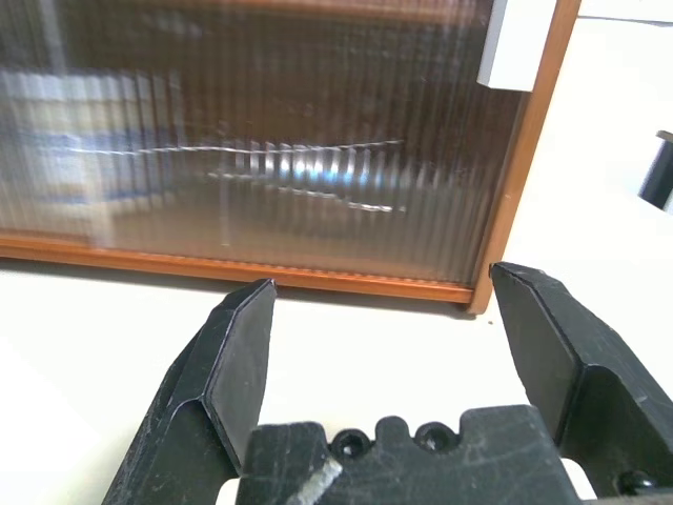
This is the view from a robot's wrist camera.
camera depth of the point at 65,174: 217 mm.
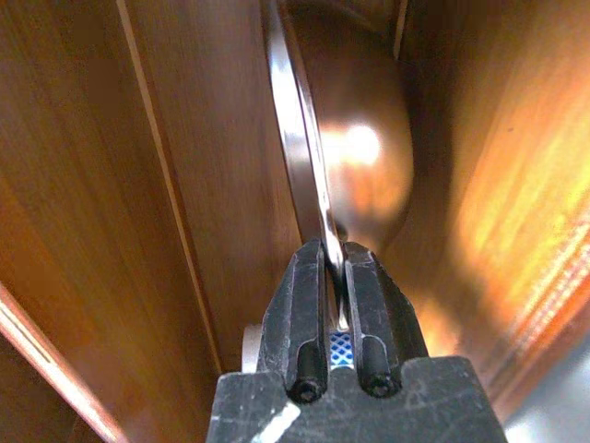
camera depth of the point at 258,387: 63 mm.
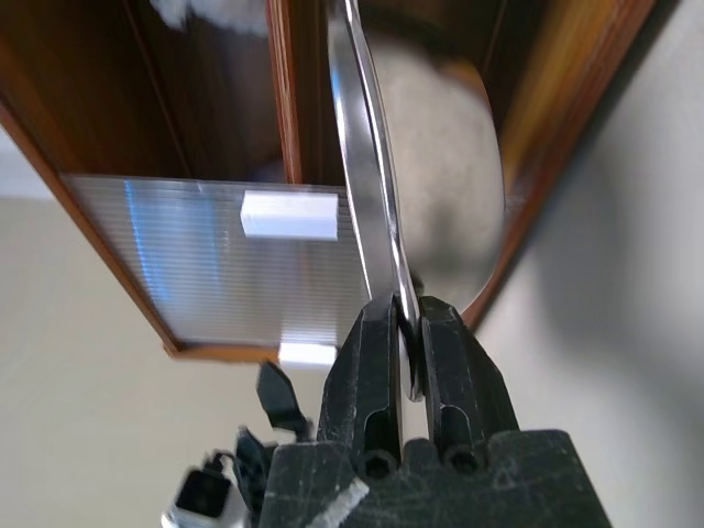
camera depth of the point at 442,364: 79 mm.
